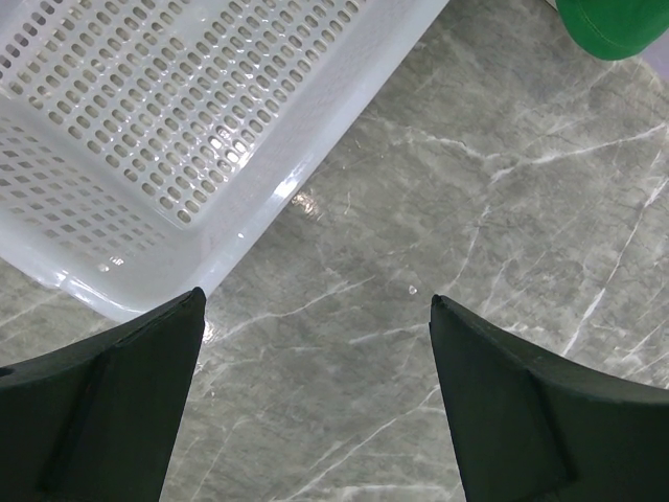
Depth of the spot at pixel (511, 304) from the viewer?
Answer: 34 cm
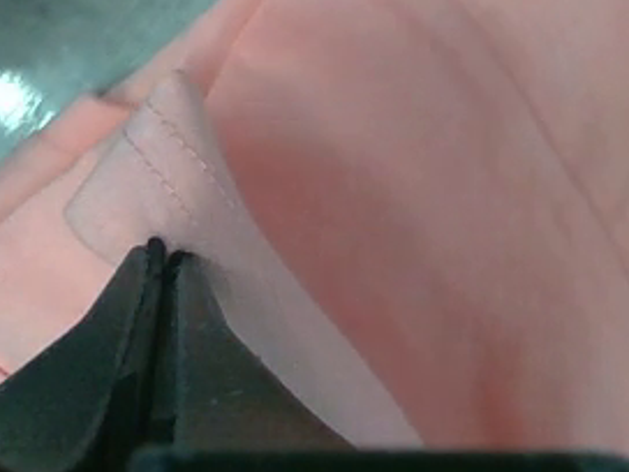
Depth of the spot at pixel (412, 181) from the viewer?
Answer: 28 cm
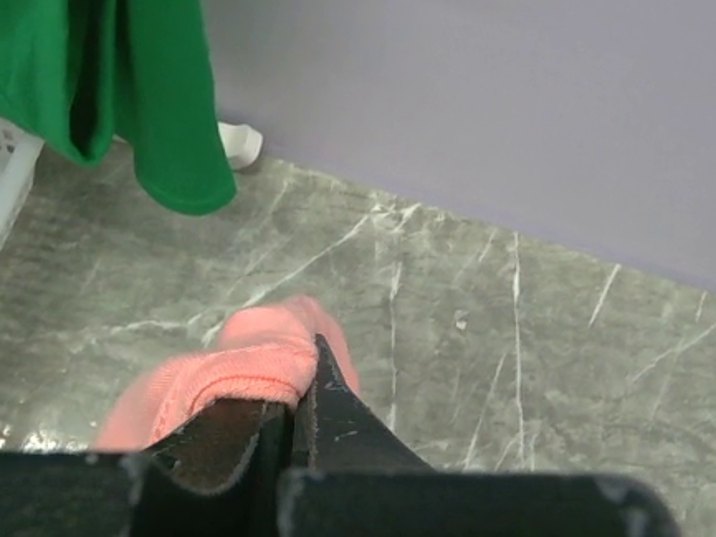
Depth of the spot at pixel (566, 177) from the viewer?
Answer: 47 cm
